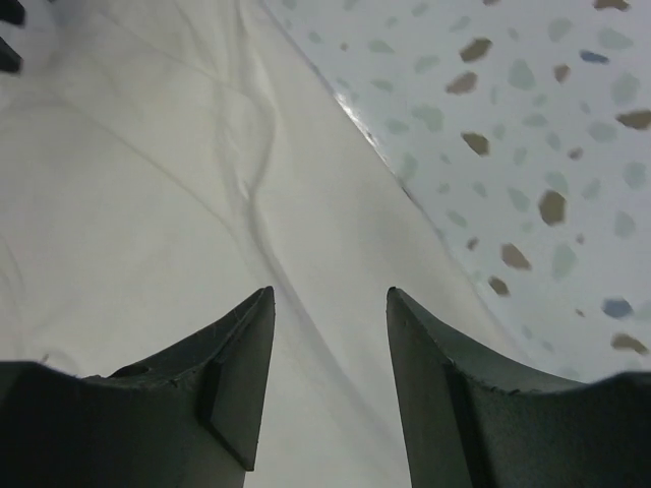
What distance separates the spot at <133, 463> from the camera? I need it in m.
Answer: 0.052
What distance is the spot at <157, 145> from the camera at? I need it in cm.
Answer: 30.2
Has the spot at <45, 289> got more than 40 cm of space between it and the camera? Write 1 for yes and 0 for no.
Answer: 0
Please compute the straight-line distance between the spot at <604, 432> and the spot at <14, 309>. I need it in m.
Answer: 0.411
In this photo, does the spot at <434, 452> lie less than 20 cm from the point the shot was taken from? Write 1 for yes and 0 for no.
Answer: 1
